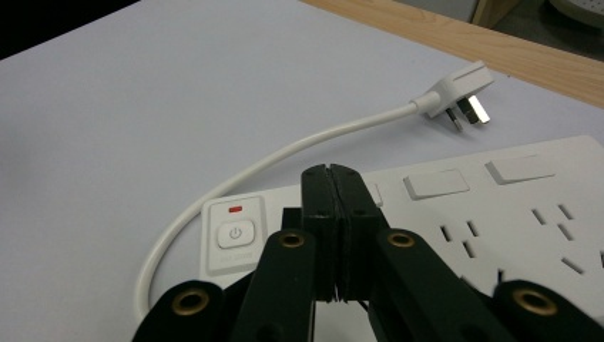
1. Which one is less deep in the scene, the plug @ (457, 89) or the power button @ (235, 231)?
the power button
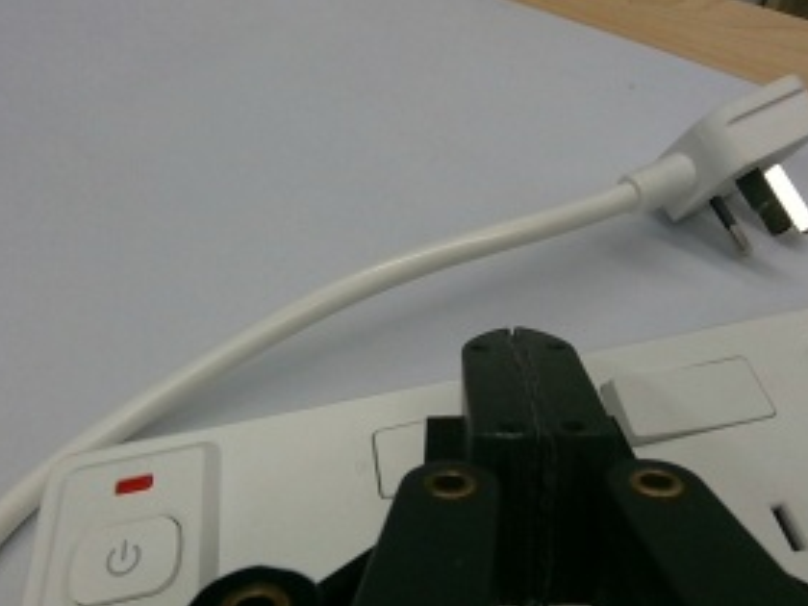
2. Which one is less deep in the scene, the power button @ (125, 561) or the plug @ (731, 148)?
the power button
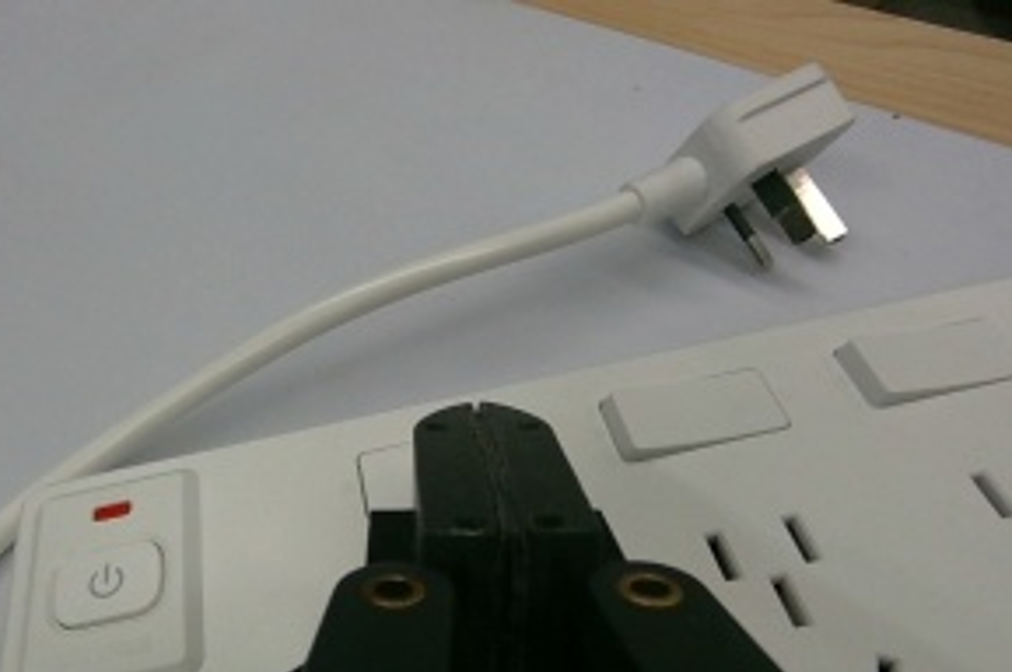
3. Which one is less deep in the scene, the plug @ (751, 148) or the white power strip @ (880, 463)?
the white power strip
